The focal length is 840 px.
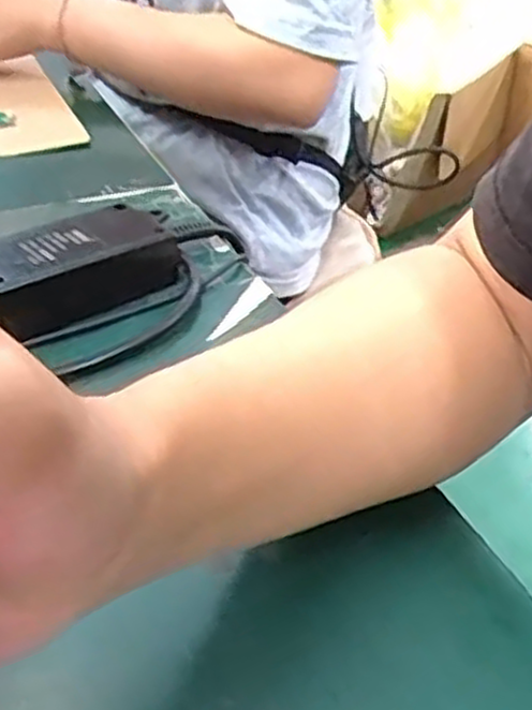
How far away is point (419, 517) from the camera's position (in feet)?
1.003

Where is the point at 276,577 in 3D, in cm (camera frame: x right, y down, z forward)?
(0.4, 7.8, 28.8)

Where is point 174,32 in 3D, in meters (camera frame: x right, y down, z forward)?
(-0.075, -0.263, 0.715)

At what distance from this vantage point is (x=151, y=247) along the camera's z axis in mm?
444

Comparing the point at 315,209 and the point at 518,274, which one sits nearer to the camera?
the point at 518,274

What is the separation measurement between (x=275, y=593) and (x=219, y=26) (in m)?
0.552

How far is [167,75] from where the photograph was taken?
0.755m

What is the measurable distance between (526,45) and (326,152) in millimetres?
1402

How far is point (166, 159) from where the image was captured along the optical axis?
85.5 centimetres

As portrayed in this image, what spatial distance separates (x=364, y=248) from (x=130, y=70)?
365 millimetres

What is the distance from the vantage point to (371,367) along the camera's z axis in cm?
28.4

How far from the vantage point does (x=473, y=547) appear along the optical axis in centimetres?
29.8

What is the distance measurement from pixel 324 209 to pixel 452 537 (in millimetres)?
656

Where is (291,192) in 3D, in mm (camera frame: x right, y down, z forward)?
(26, -164, 869)

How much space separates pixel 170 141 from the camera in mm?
853

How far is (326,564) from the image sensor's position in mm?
293

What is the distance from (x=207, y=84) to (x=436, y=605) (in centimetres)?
59.4

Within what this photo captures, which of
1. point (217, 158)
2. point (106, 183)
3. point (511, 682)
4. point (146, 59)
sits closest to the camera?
point (511, 682)

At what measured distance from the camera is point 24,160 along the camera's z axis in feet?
1.969

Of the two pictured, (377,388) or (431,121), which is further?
(431,121)

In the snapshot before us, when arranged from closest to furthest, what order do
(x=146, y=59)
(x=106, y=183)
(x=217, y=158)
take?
(x=106, y=183), (x=146, y=59), (x=217, y=158)

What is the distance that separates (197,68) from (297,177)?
0.158 meters
